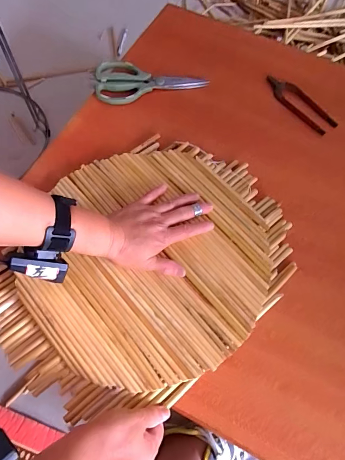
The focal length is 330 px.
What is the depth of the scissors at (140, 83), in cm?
61.0
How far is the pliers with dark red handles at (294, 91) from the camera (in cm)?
60.0
